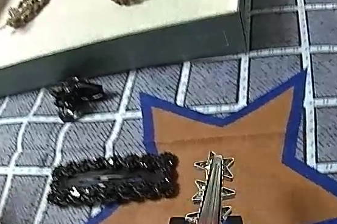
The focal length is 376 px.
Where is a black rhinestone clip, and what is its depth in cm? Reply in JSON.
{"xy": [114, 179], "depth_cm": 21.0}
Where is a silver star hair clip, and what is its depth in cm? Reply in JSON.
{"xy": [209, 200], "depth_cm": 13.6}
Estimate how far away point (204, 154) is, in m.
0.21
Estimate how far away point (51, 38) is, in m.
0.31
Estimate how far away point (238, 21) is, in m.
0.22
